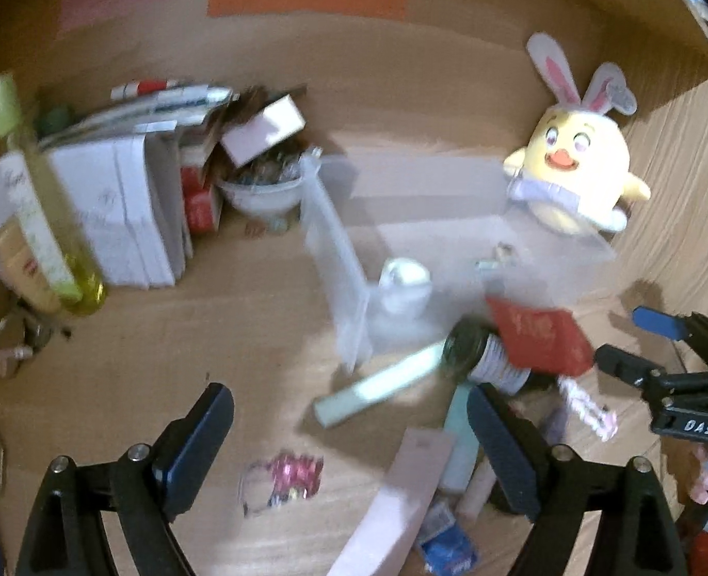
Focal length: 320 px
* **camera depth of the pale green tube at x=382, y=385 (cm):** 19
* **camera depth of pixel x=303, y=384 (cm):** 20
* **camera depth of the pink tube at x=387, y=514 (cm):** 13
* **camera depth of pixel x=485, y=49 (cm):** 28
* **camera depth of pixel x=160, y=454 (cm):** 6
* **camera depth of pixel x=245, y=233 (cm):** 29
